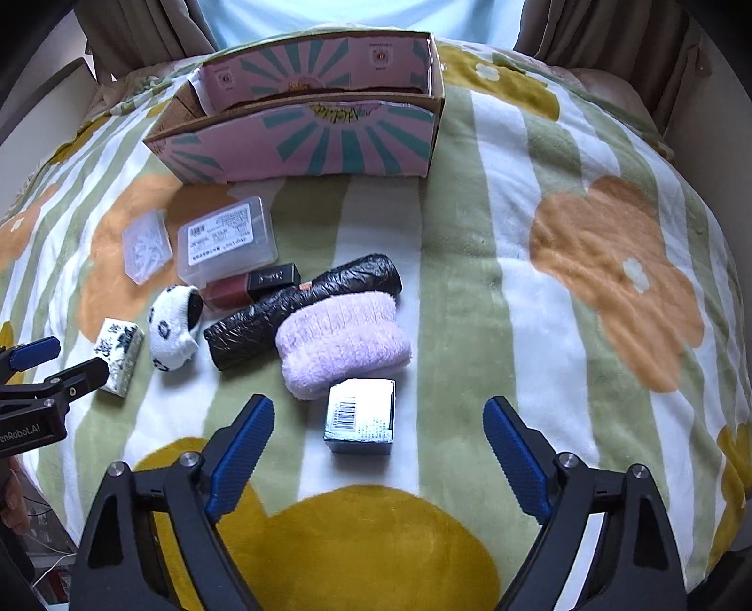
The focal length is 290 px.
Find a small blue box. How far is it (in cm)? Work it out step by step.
Position in the image: (361, 416)
Endpoints: (326, 415), (394, 417)
Size in the image = sqrt((394 - 326)^2 + (417 - 415)^2) = 68 px
Physical size: about 3.7 cm
Depth = focal length * physical size / size in the image = 290 * 3.7 / 68 = 15.8 cm
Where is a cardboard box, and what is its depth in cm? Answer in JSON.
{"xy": [320, 141], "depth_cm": 22.3}
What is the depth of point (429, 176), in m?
0.261
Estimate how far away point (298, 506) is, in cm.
13.5
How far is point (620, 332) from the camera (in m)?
0.190
